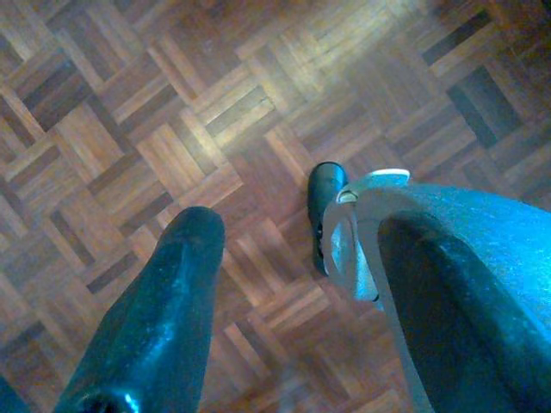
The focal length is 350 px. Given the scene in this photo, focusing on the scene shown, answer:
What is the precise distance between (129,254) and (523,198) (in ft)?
2.45

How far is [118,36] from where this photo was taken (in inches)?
24.77

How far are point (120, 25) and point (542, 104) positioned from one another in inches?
30.41

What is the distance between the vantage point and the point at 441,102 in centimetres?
61.0

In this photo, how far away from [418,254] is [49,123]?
0.76m

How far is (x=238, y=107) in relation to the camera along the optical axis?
0.63 m

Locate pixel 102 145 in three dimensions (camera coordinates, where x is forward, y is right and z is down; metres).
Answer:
(0.654, -0.327, -0.116)

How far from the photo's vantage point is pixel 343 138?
0.62 meters

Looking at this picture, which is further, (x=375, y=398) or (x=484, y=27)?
(x=375, y=398)

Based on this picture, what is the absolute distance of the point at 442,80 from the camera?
0.61 m

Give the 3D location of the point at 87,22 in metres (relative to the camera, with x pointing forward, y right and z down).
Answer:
(0.630, -0.342, -0.338)

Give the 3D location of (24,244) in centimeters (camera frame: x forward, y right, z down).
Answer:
(68.5, -49.6, 7.5)

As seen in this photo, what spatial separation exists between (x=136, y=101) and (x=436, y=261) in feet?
2.21

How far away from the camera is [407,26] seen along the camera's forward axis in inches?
23.55

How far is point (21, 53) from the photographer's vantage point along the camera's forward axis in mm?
643

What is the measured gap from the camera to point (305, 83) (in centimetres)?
61.8

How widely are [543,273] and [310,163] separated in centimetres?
54.7

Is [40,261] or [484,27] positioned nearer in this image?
[484,27]

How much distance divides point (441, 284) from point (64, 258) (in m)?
0.77

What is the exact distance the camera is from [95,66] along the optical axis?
0.64m
